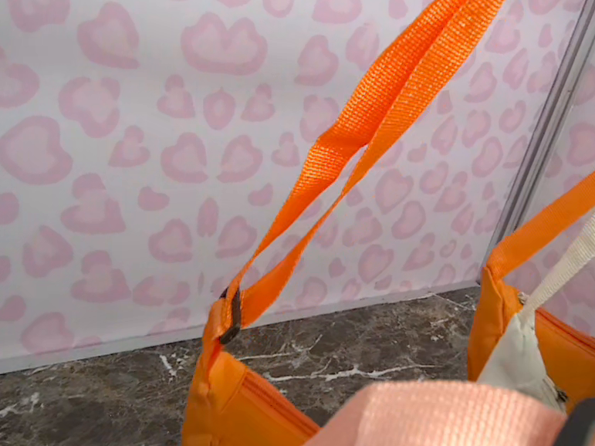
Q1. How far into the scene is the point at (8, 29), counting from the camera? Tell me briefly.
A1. I'd estimate 20.7in.

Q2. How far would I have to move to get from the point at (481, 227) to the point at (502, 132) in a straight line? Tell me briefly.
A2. ~7.1in

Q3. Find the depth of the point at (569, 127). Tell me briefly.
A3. The point at (569, 127) sits about 34.0in away.

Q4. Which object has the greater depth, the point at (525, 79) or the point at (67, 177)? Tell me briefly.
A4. Looks like the point at (525, 79).

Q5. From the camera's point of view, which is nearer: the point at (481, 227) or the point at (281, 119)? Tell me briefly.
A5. The nearer one is the point at (281, 119).

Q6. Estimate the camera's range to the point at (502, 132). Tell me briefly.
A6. Looks like 34.1in.

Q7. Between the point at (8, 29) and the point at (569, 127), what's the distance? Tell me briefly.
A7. It comes to 32.4in.

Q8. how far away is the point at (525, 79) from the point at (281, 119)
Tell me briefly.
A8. Approximately 17.1in.

